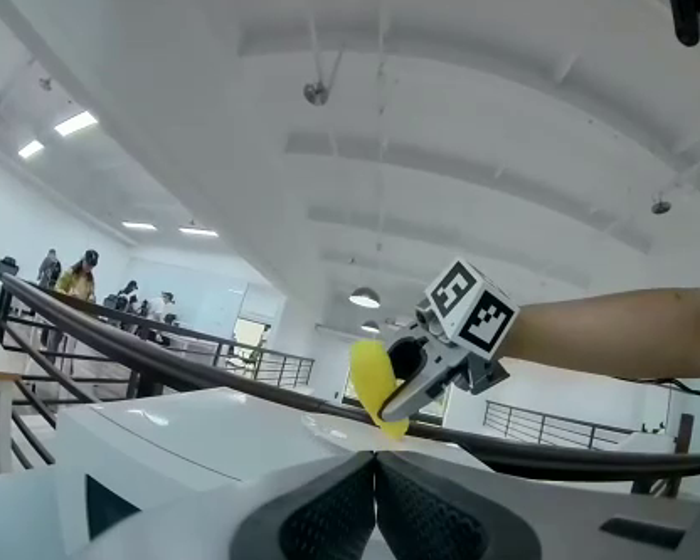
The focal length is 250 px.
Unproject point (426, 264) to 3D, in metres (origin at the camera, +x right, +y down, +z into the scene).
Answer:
(1.585, -0.343, 5.194)

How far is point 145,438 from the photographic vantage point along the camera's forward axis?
5.87 inches

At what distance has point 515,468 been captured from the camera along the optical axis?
1.216ft

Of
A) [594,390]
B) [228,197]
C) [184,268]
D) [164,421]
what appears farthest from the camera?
[184,268]

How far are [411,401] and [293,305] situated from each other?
5.691 m

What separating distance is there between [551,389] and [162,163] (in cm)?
786.4

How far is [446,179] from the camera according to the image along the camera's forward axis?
3276 millimetres

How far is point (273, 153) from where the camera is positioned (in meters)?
3.516

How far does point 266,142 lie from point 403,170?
6.147ft

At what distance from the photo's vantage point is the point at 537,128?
219.4 cm

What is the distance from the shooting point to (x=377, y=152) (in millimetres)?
3274

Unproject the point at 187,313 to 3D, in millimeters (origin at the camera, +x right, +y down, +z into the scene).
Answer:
(-3705, 646, 5292)

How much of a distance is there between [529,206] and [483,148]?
3.615 ft

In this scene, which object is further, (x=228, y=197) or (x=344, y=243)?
(x=344, y=243)

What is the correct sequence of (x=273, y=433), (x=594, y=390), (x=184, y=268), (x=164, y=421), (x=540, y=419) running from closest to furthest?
1. (x=164, y=421)
2. (x=273, y=433)
3. (x=594, y=390)
4. (x=540, y=419)
5. (x=184, y=268)

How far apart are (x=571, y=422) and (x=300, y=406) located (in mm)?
6064

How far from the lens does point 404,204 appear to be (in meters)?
3.929

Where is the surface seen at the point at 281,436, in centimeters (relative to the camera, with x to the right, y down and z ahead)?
(-8.1, 17.4, 24.9)

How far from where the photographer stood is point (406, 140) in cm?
299.5

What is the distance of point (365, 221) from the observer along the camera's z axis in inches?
179.61

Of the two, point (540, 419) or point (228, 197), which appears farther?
point (540, 419)

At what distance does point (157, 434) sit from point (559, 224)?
447.9cm

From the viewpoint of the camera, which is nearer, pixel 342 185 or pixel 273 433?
pixel 273 433
